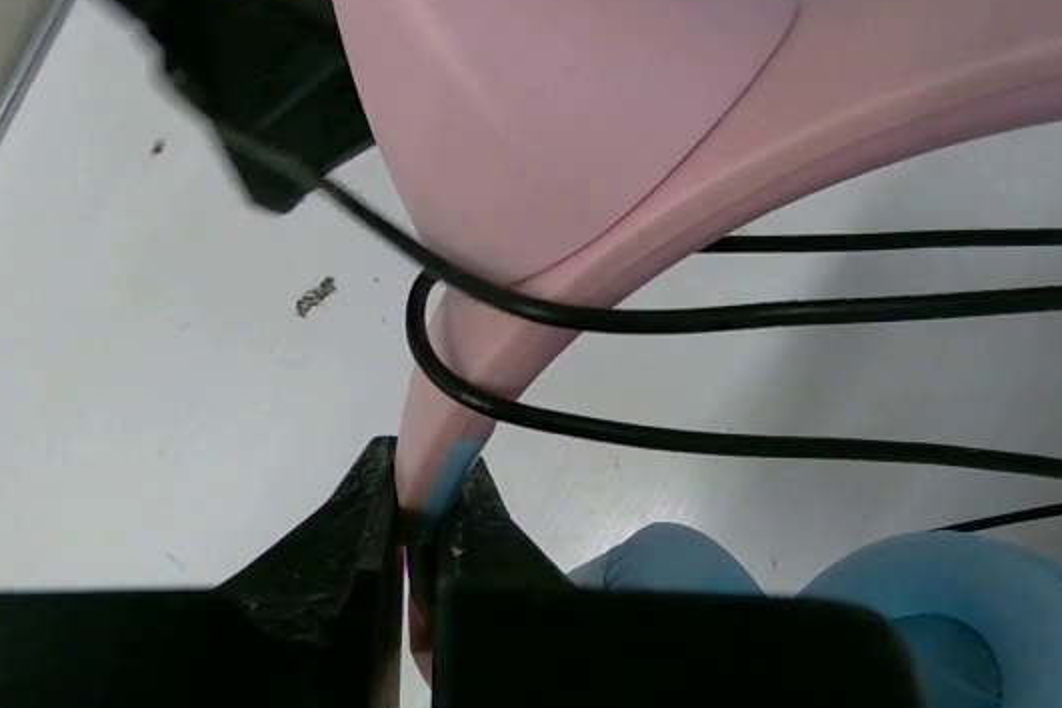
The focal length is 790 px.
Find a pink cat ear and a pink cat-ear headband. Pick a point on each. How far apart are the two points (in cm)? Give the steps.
Pink cat ear: at (549, 45), depth ≈ 8.1 cm
Pink cat-ear headband: at (593, 95), depth ≈ 8.0 cm
Gap across the image ≈ 0.7 cm
Depth gap = 8.1 − 8.0 = 0.1 cm
Straight-line distance = √(gap across the image² + depth gap²) = √(0.7² + 0.1²) = 0.7 cm
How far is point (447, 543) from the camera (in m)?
0.099
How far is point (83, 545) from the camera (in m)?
0.484
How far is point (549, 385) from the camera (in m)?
0.388
